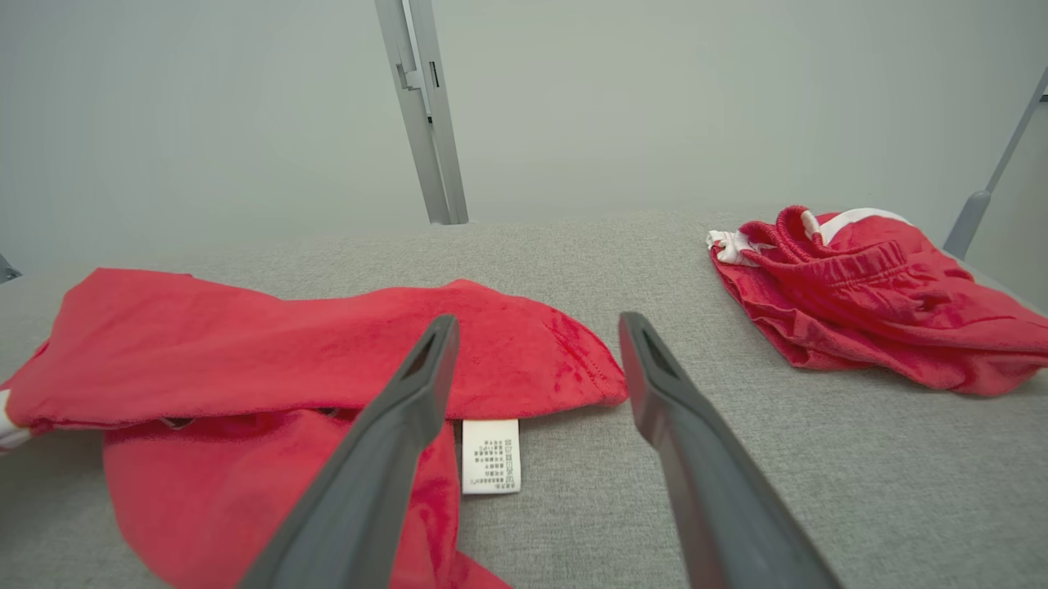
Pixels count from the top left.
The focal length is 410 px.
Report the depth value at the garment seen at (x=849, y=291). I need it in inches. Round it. 8
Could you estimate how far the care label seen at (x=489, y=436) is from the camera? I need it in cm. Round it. 19
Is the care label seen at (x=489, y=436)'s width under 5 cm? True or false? True
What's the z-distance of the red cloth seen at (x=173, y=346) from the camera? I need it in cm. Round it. 21
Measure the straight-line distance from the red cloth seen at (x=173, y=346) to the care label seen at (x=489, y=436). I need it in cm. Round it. 18
